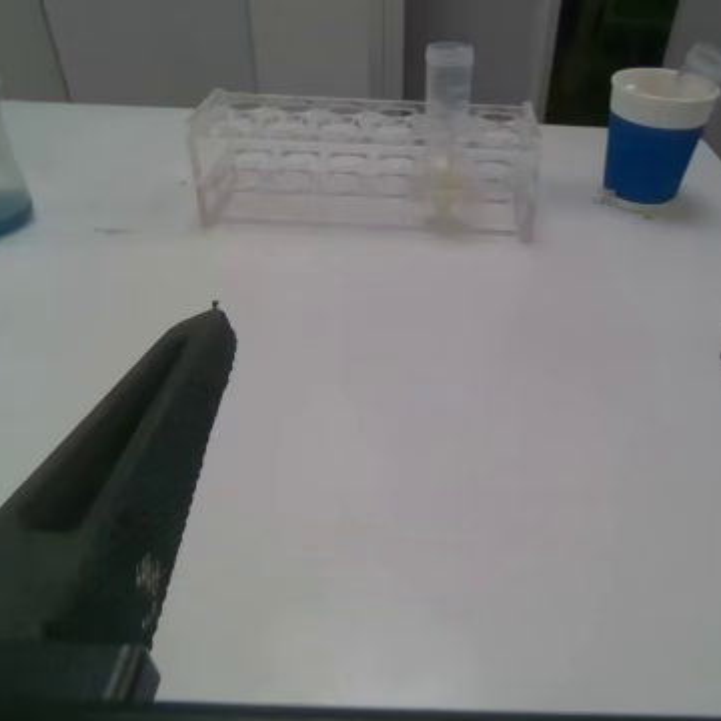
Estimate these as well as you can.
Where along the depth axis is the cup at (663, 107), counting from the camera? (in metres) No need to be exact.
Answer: 0.45 m.
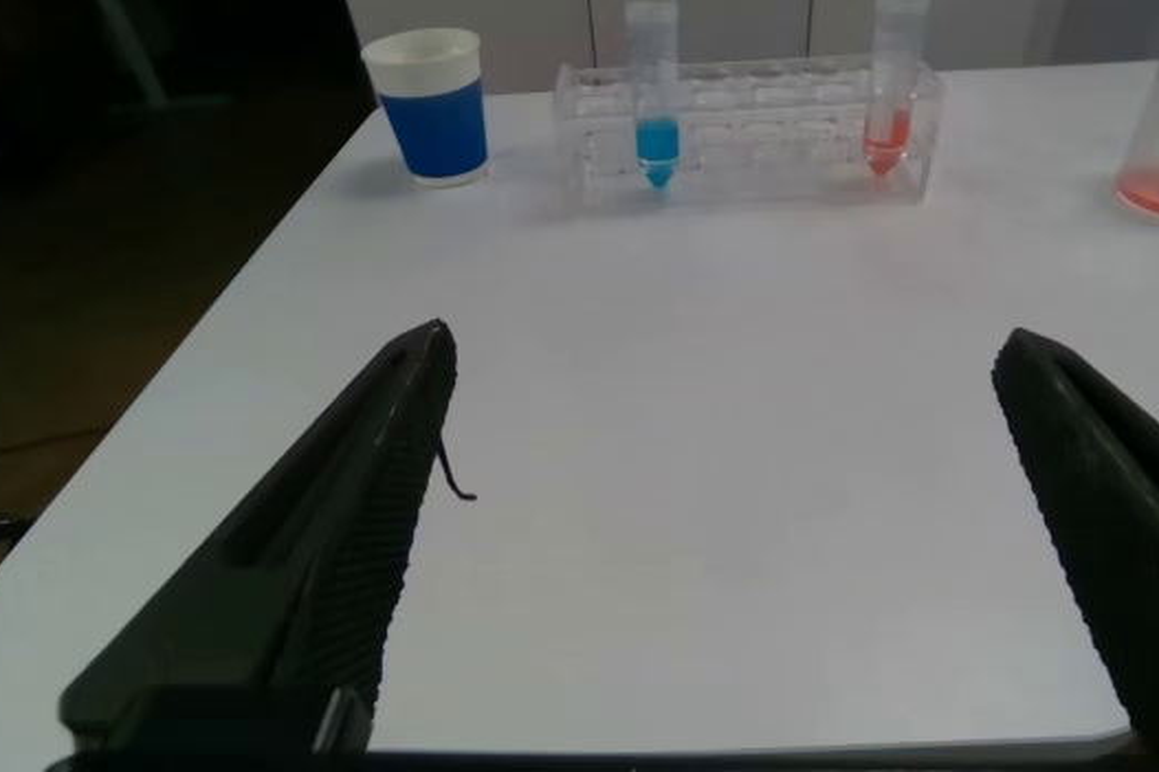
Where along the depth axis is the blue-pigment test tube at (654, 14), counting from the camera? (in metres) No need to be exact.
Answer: 0.41 m.
